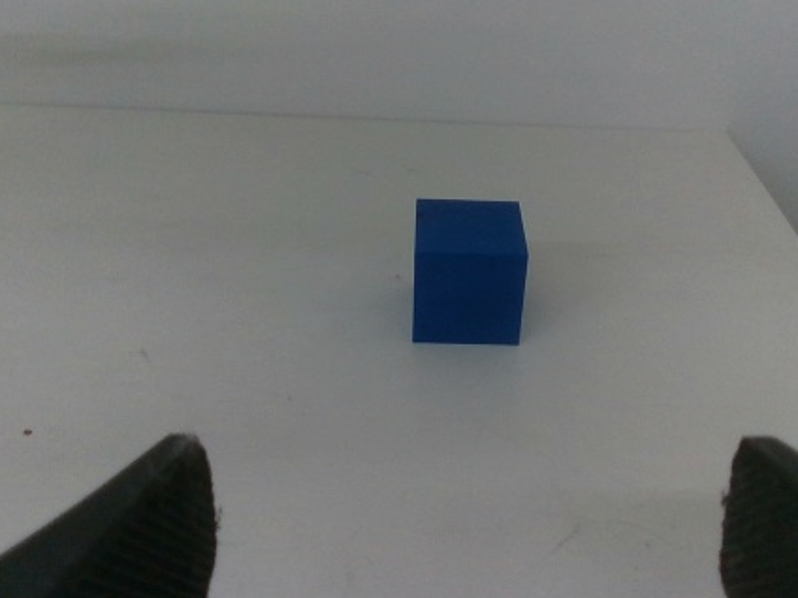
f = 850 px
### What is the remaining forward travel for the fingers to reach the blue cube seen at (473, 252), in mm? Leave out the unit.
253

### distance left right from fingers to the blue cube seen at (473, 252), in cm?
right by 1.3

